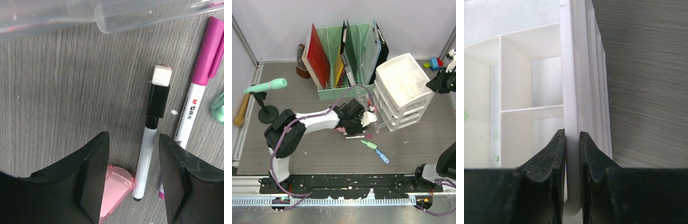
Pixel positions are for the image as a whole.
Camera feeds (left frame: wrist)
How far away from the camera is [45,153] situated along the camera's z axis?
181 mm

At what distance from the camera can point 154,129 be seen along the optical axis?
144 mm

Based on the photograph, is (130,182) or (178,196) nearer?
(178,196)

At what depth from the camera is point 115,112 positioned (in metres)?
0.15

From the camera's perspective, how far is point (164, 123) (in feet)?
0.49

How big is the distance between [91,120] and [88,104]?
1.3cm

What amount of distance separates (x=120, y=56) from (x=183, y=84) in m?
0.05

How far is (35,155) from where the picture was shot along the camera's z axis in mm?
184

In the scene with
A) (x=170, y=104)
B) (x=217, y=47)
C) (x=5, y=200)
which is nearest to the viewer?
(x=5, y=200)

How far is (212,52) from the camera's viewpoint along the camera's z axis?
0.384 feet

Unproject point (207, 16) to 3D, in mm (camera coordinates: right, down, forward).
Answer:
(60, -61, 120)

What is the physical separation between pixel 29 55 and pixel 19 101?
0.123 ft

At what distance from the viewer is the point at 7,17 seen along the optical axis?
5.74 inches

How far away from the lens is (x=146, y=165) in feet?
0.51

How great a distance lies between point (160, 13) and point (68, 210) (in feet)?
0.39

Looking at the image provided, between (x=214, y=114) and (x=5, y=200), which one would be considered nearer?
(x=5, y=200)

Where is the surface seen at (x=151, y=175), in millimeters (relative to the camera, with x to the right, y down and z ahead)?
(34, 54, 169)
